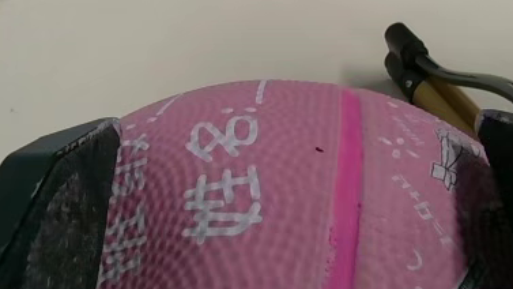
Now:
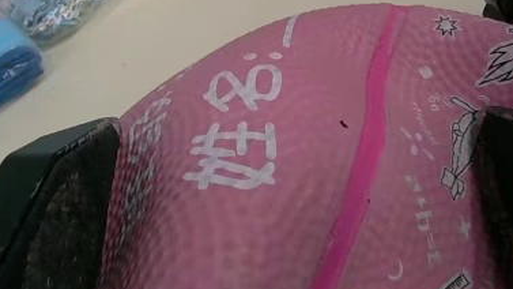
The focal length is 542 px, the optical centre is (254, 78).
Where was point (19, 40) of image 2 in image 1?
out of view
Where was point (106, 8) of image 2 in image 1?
out of view
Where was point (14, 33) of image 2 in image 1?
out of view
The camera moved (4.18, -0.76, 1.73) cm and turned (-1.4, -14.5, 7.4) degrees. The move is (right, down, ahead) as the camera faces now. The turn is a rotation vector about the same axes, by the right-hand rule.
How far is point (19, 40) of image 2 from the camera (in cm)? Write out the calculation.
Match in image 1: out of view, so can't triangulate
Estimated depth ≈ 46.3 cm
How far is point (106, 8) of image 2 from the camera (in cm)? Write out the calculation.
Match in image 1: out of view, so can't triangulate
Estimated depth ≈ 53.2 cm
